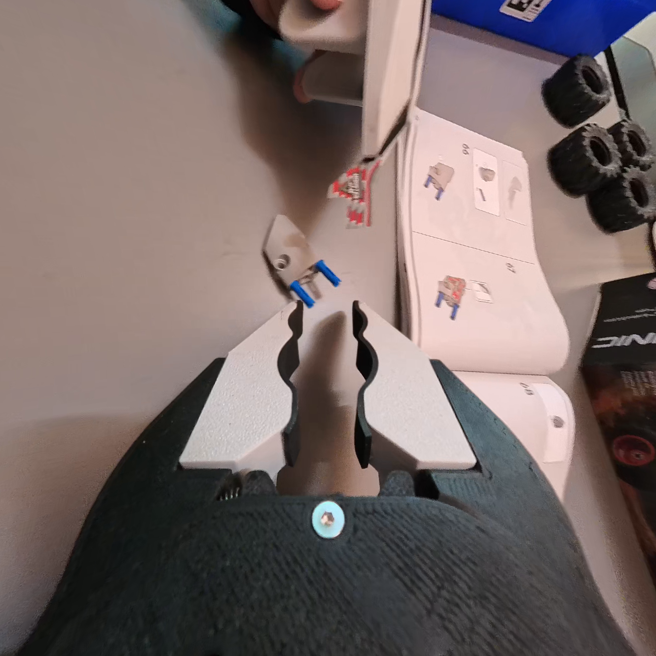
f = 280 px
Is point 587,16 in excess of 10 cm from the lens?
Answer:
Yes.
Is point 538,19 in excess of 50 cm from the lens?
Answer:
No.
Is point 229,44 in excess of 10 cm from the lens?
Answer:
Yes.
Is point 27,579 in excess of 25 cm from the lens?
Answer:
No.
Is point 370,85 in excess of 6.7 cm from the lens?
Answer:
Yes.
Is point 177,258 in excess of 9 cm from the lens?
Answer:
Yes.
